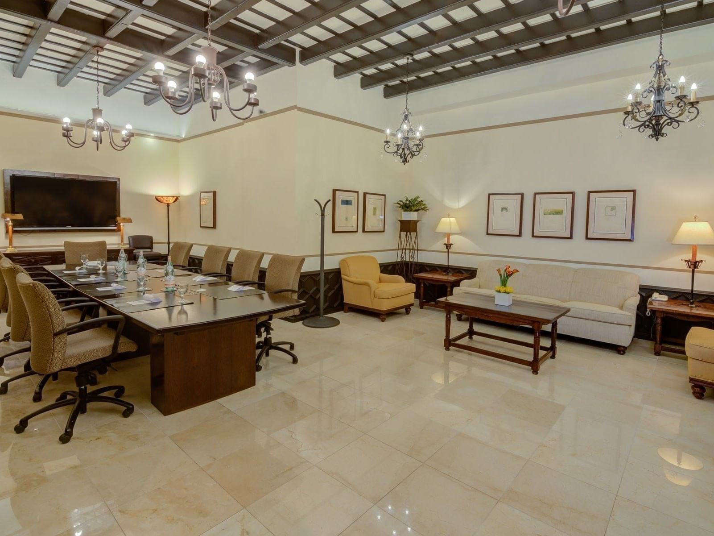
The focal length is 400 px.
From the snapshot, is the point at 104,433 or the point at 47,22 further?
the point at 47,22

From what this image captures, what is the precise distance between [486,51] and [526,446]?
4.59 m

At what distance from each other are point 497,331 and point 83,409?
4658 millimetres

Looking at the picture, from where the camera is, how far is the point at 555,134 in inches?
224

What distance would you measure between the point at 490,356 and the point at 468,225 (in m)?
2.88

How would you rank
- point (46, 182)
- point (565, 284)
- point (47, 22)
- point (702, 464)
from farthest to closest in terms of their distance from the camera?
point (46, 182) → point (565, 284) → point (47, 22) → point (702, 464)

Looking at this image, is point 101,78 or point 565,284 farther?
point 101,78

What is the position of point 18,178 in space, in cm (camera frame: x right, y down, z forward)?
(-541, -143, 637)

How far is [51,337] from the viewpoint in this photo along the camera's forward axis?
2.59m

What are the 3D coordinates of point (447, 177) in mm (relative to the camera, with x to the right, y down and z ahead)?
(1563, -1556, 6879)

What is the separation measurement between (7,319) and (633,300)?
6.51 metres

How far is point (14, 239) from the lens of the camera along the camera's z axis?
6.41 metres

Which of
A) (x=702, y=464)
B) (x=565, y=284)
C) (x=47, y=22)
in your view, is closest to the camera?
(x=702, y=464)

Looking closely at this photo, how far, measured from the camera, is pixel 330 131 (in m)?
6.00

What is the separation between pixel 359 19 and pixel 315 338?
379 centimetres

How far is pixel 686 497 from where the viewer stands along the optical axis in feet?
7.18

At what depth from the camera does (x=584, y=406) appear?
10.7ft

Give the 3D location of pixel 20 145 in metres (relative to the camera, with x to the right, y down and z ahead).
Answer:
(-5.38, -1.96, 6.37)

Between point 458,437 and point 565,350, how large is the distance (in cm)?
269

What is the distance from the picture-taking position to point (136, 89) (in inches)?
285

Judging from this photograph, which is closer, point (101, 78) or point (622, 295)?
point (622, 295)

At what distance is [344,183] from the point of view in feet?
20.6

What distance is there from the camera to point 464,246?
6758 mm
